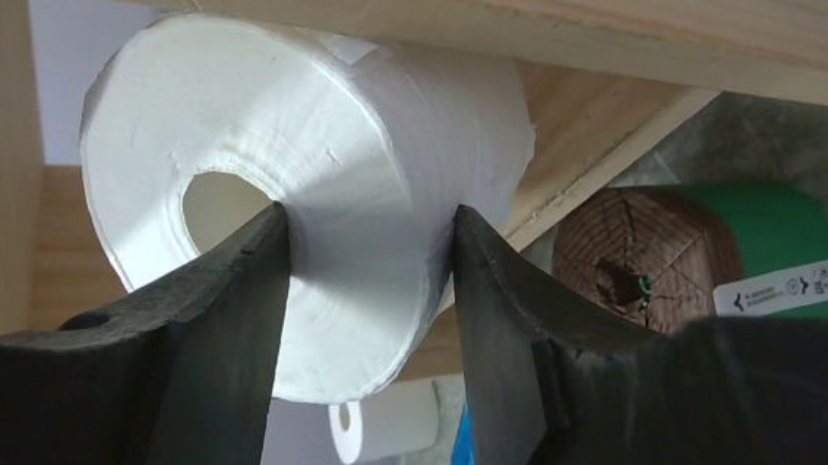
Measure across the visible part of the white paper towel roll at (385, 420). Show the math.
Physical span ≈ 13.1 cm
Edges: (333, 432), (436, 410)
Apparent span = √((436 - 333)² + (432 - 410)²) = 105 px
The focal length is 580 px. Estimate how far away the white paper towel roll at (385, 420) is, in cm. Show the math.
Depth = focal length × physical span / apparent span = 580 × 13.1 / 105 = 72.4 cm
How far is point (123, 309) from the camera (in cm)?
8.2
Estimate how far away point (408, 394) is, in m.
0.687
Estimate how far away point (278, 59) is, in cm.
12.7
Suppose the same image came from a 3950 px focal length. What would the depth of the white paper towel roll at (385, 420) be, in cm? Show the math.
Depth = focal length × physical span / apparent span = 3950 × 13.1 / 105 = 492.8 cm
